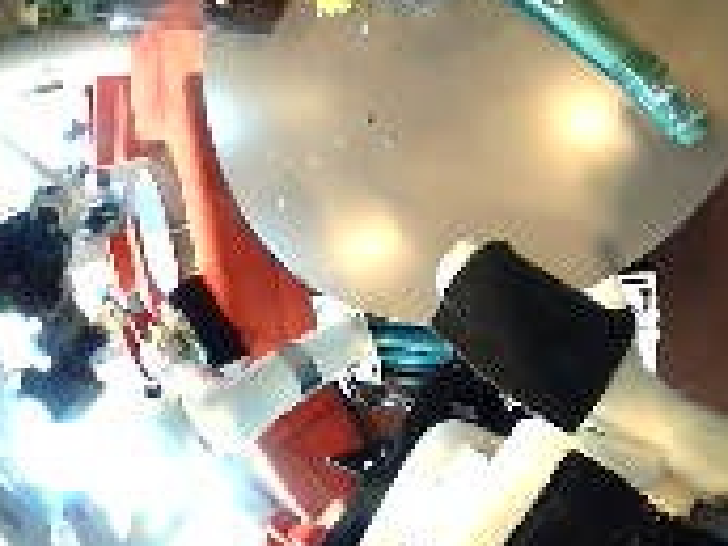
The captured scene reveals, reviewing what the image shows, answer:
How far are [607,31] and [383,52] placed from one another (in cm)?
24.6

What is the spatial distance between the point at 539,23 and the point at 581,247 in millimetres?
217

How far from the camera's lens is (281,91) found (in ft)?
1.499

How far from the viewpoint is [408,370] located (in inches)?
22.57

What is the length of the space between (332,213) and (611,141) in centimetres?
35.6

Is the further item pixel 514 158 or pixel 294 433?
pixel 294 433

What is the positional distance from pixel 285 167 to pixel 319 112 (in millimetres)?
112

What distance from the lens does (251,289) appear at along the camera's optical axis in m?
1.173

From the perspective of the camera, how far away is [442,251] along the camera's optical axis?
0.359 meters

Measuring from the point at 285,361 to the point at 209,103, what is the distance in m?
0.549

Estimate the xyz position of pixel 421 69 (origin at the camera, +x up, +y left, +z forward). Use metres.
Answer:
(0.221, -0.054, 0.308)

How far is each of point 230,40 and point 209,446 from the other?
27.29 inches

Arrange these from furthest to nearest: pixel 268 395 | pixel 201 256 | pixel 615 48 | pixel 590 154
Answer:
1. pixel 201 256
2. pixel 268 395
3. pixel 590 154
4. pixel 615 48

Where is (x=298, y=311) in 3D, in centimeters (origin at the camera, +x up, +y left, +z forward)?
(-16.3, 28.8, 139.5)

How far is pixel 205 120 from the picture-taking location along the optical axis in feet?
3.217

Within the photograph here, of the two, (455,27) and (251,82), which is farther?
(251,82)

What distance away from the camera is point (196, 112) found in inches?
37.85

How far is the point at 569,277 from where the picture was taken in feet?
0.879

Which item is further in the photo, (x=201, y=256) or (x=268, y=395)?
(x=201, y=256)

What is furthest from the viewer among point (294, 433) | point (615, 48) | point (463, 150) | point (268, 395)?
point (294, 433)

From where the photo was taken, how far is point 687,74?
0.470 feet

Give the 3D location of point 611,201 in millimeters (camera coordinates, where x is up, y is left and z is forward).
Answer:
(66, -214, 224)

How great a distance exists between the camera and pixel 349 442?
6.102ft
